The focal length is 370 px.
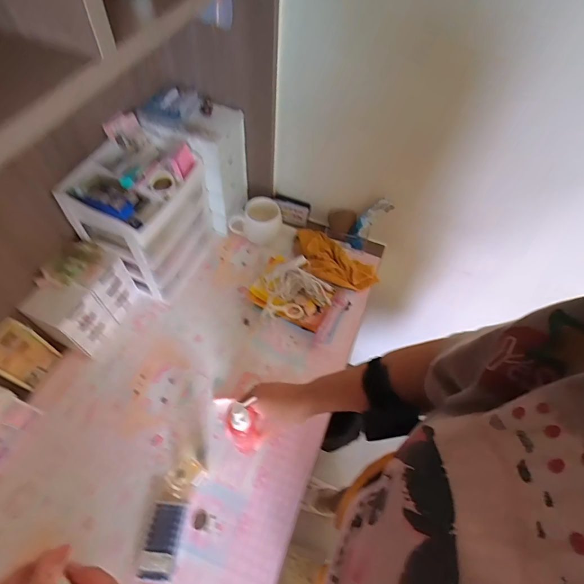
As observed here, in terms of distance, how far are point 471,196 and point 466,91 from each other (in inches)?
12.86

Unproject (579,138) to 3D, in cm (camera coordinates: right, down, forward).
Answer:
(48.5, -25.9, 61.9)

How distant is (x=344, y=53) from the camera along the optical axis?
21.90 inches

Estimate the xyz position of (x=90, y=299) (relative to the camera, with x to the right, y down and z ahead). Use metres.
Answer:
(-0.352, 0.013, 0.641)

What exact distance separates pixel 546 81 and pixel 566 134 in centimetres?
16.7

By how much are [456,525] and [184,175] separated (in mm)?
655

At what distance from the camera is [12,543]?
0.541 m

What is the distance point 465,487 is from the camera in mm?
228

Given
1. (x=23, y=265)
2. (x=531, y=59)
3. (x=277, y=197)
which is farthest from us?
(x=277, y=197)

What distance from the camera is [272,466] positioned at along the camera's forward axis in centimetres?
61.8

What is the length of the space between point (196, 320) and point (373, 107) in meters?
0.525

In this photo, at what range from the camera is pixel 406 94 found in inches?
22.66

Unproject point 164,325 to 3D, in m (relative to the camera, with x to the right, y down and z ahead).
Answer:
(-0.257, 0.067, 0.736)

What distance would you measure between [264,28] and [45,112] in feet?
1.216

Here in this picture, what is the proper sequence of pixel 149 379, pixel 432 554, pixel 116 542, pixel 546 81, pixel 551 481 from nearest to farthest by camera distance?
pixel 551 481
pixel 432 554
pixel 546 81
pixel 116 542
pixel 149 379

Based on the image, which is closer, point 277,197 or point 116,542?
point 116,542

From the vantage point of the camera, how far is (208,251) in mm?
836

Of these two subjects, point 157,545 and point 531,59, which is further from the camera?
point 157,545

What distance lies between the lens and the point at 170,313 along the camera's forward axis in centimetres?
74.7

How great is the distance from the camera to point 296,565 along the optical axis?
3.808 ft

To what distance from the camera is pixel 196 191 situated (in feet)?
2.377

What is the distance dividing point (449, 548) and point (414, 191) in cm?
78.2
